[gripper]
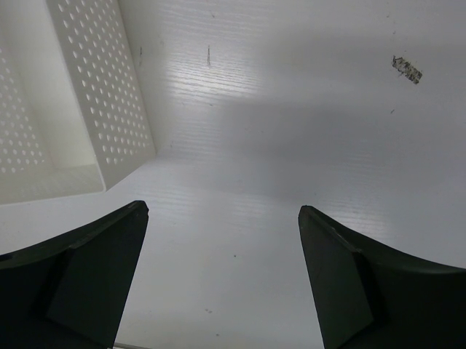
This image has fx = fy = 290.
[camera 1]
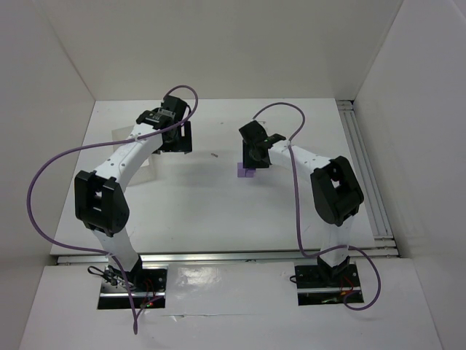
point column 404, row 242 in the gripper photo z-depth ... 300 millimetres
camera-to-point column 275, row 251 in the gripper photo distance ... 319 millimetres
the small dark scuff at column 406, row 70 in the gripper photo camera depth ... 246 millimetres
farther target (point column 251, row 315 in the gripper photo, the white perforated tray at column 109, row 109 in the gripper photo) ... point column 251, row 315 in the gripper photo
